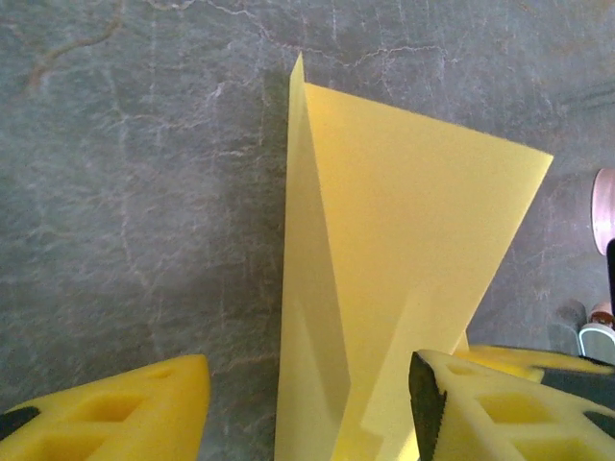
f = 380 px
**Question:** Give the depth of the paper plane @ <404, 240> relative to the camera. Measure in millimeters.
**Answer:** 163mm

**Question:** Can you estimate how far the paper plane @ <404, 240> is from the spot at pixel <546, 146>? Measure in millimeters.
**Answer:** 208mm

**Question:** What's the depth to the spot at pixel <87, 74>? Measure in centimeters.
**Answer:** 9.3cm

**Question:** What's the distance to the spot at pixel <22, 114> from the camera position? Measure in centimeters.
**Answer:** 8.5cm

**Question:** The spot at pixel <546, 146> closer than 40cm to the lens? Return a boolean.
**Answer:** true

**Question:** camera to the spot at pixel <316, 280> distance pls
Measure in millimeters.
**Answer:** 135mm

